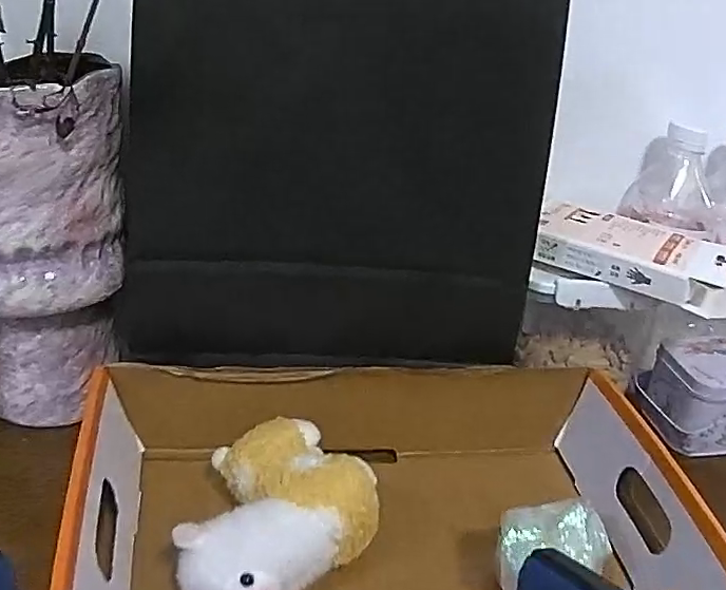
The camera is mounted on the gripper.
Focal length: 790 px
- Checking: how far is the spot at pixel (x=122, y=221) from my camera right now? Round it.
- It's roughly 19 inches from the lens.
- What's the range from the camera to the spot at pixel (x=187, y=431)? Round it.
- It's about 19 inches away.
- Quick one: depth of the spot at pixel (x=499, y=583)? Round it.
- Estimated at 15 inches.
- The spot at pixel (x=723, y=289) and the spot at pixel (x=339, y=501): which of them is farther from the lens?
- The spot at pixel (x=723, y=289) is further away.
